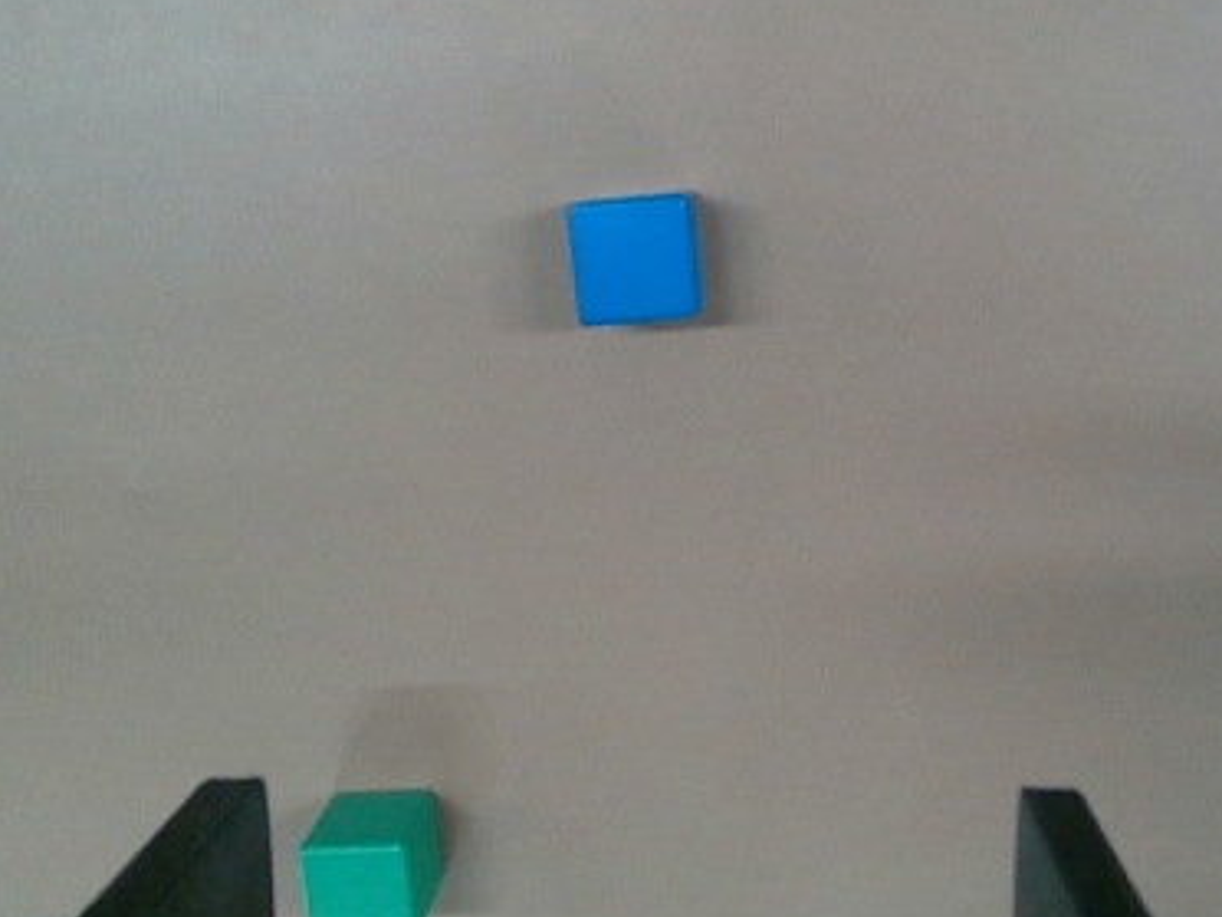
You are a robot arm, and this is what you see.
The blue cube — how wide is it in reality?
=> 0.052 m or so.
